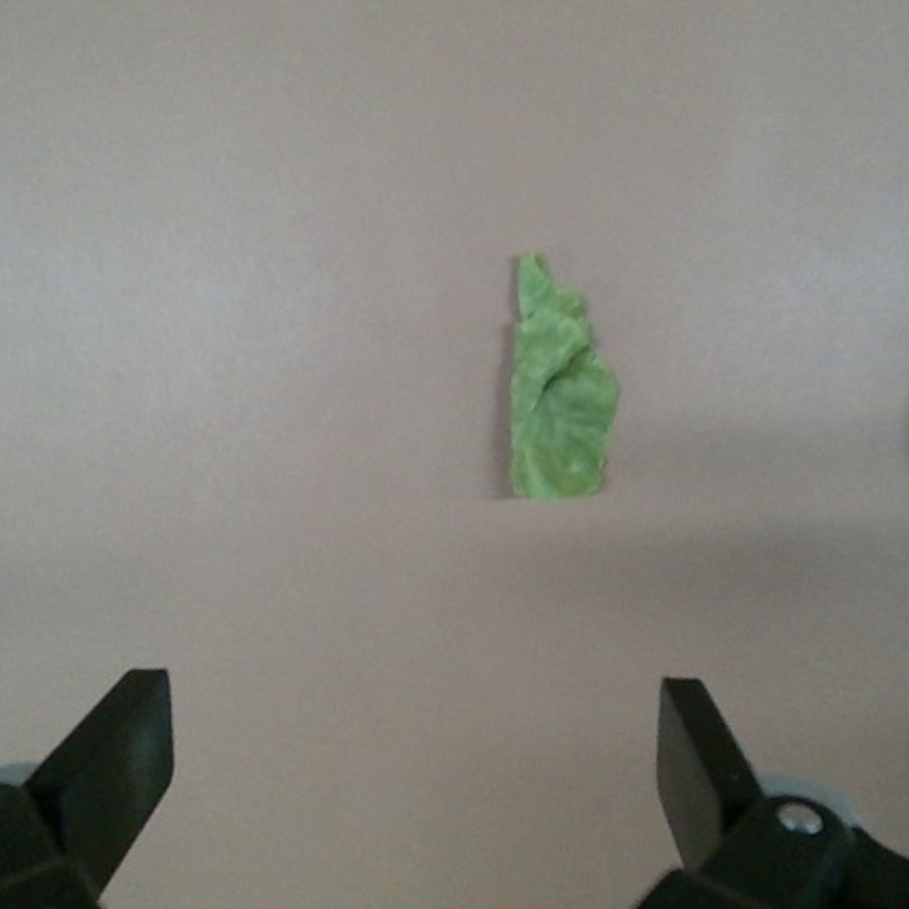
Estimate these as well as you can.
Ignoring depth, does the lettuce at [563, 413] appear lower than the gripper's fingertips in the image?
No
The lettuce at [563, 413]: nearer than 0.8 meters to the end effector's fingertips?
Yes
